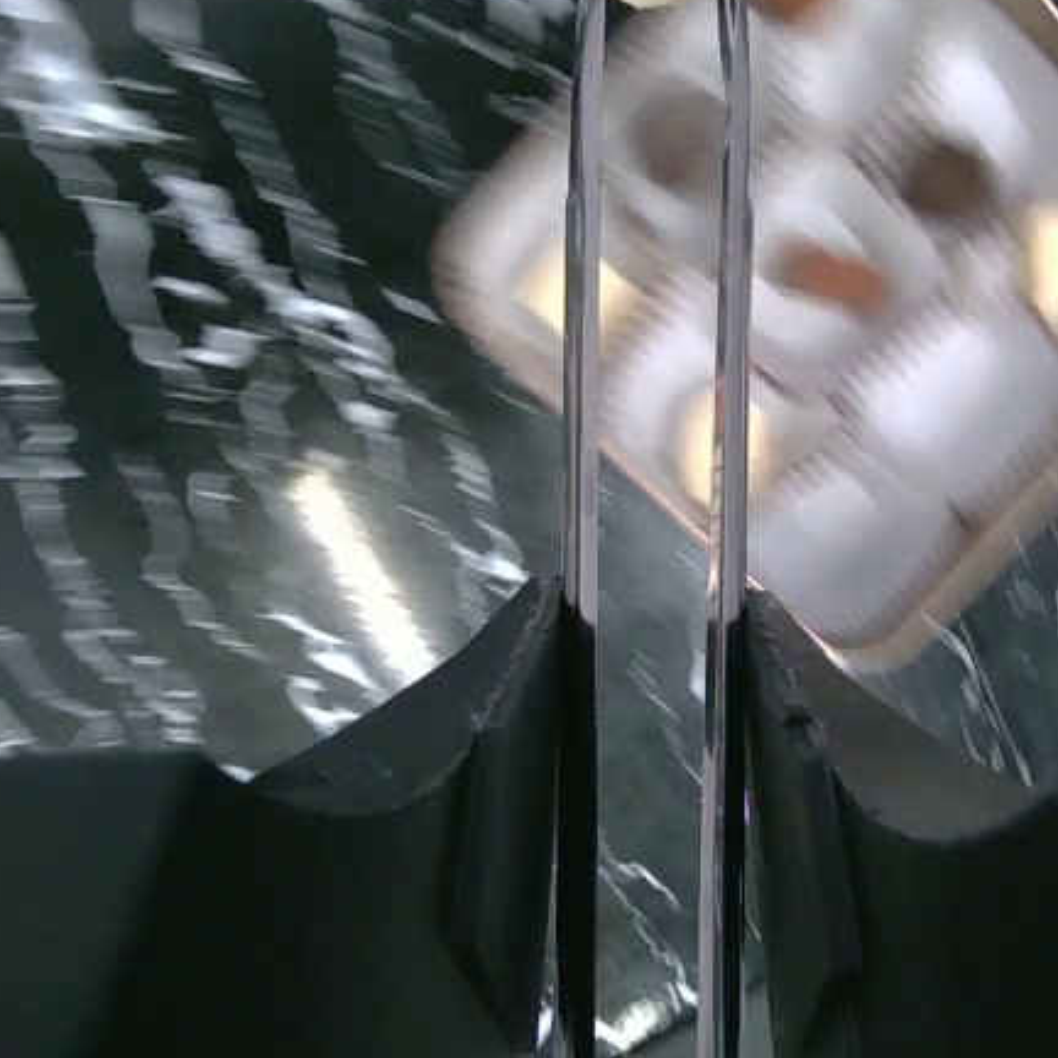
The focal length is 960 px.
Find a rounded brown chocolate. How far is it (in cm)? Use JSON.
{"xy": [951, 180], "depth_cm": 31.9}
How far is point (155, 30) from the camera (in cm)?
28.9
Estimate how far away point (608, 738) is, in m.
0.353
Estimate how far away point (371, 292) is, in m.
0.312
